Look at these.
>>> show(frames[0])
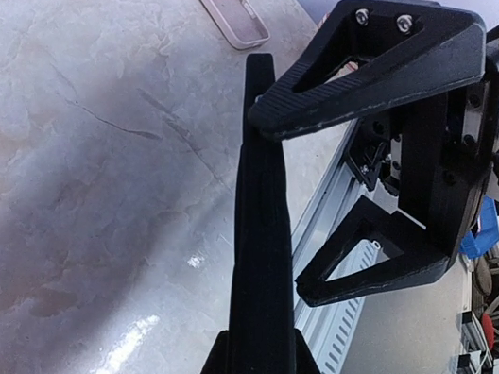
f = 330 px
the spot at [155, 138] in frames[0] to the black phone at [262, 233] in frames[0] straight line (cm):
18.9
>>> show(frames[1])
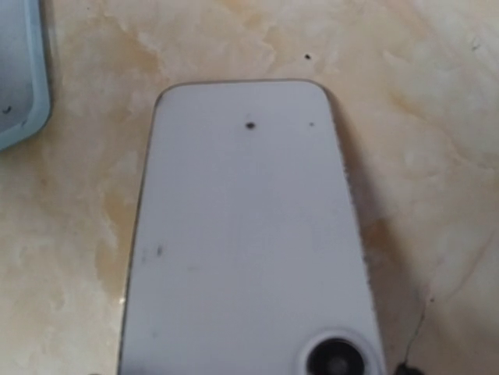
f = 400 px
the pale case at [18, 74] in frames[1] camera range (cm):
19.6
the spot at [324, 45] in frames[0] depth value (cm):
11.2
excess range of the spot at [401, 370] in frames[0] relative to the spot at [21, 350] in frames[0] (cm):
23.0
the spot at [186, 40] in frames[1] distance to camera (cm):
18.5
